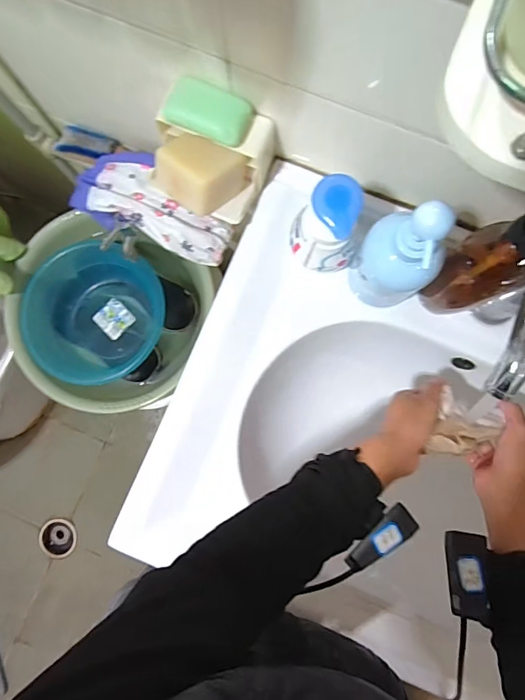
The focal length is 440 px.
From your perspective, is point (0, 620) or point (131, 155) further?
point (0, 620)

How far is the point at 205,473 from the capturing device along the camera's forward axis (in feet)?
1.68

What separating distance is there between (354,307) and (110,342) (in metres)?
0.48

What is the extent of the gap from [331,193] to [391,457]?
0.811 ft

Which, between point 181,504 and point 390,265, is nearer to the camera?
point 390,265

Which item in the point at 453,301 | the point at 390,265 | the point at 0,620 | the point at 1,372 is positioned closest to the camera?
the point at 390,265

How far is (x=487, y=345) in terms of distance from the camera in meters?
0.53

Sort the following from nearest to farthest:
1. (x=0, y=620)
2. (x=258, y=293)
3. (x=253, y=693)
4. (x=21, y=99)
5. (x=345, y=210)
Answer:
1. (x=253, y=693)
2. (x=345, y=210)
3. (x=258, y=293)
4. (x=21, y=99)
5. (x=0, y=620)

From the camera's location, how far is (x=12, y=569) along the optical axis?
4.533ft

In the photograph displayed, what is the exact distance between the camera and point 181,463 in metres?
0.50

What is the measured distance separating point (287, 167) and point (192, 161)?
125 mm

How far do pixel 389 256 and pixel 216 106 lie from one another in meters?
0.23

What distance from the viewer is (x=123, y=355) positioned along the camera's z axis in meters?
0.80

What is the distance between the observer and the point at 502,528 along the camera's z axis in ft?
1.37

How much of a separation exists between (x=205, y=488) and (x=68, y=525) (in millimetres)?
1044

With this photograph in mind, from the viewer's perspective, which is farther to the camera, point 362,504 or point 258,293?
point 258,293

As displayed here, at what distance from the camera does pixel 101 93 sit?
62.7 centimetres

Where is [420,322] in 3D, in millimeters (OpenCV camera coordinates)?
(195, -33, 547)

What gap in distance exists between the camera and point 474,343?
0.54m

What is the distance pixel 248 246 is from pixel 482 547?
0.39m

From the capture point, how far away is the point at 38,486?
54.60 inches

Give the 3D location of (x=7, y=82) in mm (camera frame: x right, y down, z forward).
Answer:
(-343, -361, 598)

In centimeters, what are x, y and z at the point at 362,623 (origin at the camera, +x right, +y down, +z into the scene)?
(10.8, 29.5, 47.8)
